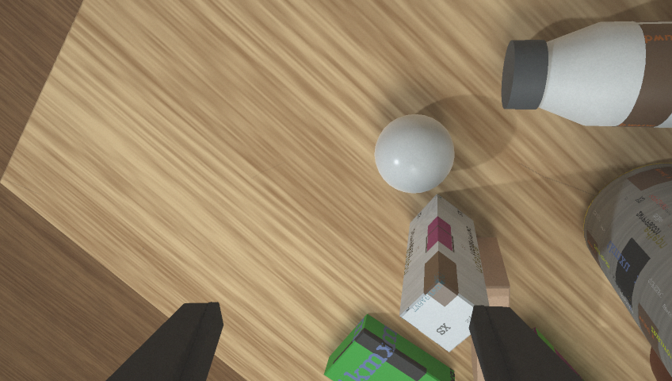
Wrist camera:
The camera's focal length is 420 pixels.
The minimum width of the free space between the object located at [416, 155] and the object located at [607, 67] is 3 cm.
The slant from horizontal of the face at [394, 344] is 89°.
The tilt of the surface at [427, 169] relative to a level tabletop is 22°.
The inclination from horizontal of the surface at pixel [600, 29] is 70°.
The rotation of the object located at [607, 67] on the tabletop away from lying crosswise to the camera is 2°.
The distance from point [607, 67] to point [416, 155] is 8 cm.
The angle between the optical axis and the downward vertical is 25°.
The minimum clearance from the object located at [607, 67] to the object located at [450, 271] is 6 cm.
